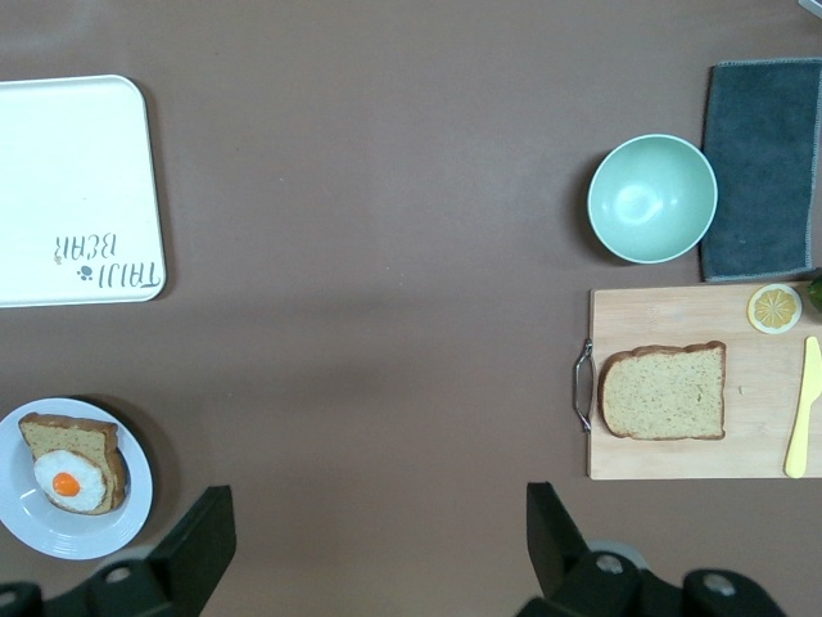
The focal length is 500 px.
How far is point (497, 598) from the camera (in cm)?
65.4
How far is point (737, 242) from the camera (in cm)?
56.9
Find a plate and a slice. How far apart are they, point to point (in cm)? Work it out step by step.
Plate: at (61, 534), depth ≈ 64.7 cm
Slice: at (660, 392), depth ≈ 58.4 cm
Gap across the image ≈ 78.0 cm
Depth gap = 64.7 - 58.4 = 6.3 cm
Straight-line distance = √(gap across the image² + depth gap²) = √(78.0² + 6.3²) = 78.3 cm
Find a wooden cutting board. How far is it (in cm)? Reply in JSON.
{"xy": [669, 315], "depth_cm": 57.8}
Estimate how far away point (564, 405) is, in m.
0.611
